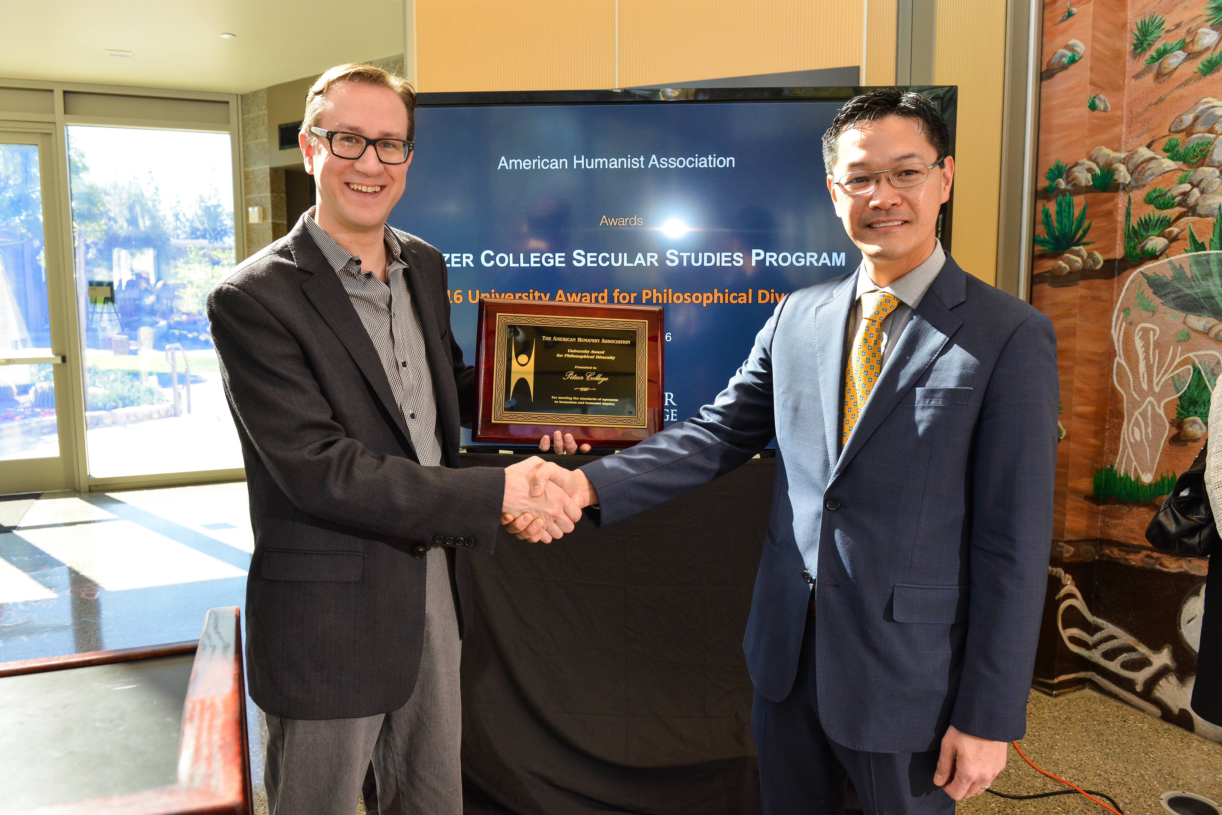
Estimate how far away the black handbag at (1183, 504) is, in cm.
192.9
